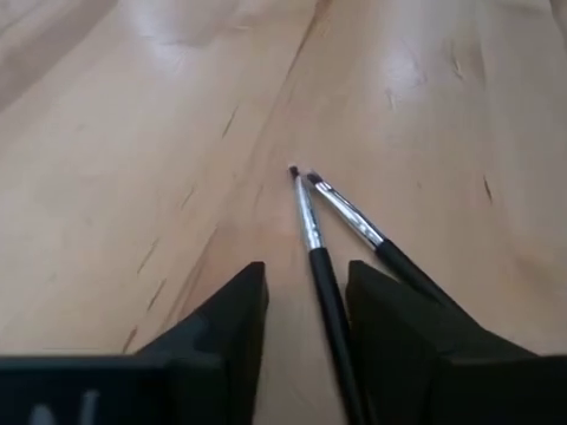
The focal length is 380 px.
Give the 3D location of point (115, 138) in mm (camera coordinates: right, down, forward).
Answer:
(-53, -23, 119)

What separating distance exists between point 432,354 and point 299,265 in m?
0.038

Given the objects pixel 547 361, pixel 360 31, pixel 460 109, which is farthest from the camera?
pixel 360 31

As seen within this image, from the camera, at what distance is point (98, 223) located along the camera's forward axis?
10.0 centimetres

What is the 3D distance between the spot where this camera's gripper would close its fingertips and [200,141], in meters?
0.054

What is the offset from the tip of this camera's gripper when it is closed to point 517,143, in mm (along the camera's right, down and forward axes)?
(60, -40, 1)

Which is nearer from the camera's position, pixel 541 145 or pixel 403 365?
pixel 403 365

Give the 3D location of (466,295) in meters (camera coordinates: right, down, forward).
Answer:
(0.040, 0.018, 0.085)

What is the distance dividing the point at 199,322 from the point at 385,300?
3.9cm

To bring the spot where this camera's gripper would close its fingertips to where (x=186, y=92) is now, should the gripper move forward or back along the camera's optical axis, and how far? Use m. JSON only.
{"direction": "forward", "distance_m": 0.021}

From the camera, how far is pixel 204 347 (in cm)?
6.1

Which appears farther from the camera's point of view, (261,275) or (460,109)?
(460,109)

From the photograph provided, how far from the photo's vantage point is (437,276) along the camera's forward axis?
88mm

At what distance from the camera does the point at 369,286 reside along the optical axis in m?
0.089

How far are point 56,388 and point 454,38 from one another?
15.7 centimetres

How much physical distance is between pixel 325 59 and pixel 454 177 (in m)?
0.064

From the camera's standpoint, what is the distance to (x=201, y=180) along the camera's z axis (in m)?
0.108

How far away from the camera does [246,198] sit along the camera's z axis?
0.341ft

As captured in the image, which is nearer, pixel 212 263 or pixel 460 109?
pixel 212 263

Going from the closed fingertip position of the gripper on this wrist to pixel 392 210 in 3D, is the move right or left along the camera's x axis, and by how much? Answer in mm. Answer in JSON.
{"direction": "right", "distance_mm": 21}

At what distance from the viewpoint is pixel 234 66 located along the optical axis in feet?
0.453

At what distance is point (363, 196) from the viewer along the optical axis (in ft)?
0.332

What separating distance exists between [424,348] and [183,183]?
2.94 inches

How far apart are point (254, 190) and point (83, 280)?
0.160 ft

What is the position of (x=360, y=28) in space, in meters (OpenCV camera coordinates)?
(0.029, -0.070, 0.147)

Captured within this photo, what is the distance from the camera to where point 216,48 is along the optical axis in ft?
0.474

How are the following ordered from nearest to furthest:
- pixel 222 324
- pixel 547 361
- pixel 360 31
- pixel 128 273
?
pixel 547 361 < pixel 222 324 < pixel 128 273 < pixel 360 31
